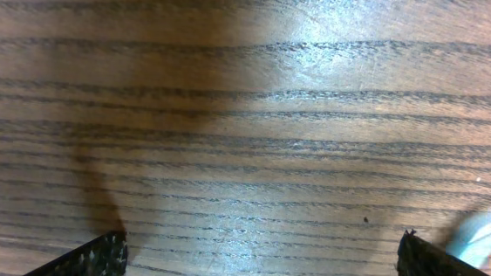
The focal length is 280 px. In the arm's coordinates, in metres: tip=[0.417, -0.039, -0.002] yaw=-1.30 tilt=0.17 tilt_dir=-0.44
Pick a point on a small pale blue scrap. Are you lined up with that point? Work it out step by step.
Small pale blue scrap: at (480, 238)
Where the gripper would land: (260, 235)
Offset right in the image ≈ 0.090 m
Offset up in the image ≈ -0.008 m
Image right, in the arm's axes = (cos(yaw), sin(yaw)) = (cos(-1.30), sin(-1.30)) = (0.267, -0.964)
Image up, in the arm's axes = (-sin(yaw), cos(yaw)) = (0.964, 0.267)
Move = offset right * image right + offset up * image up = 0.090 * (0.267, -0.964) + (-0.008) * (0.964, 0.267) = (0.016, -0.089) m
Goal = tip + move = (0.417, -0.039) + (0.016, -0.089) = (0.433, -0.128) m
Length of the move = sqrt(0.016^2 + (-0.089)^2) = 0.090 m
Lined up (within 0.02 m)? 0.090 >= 0.02, so no
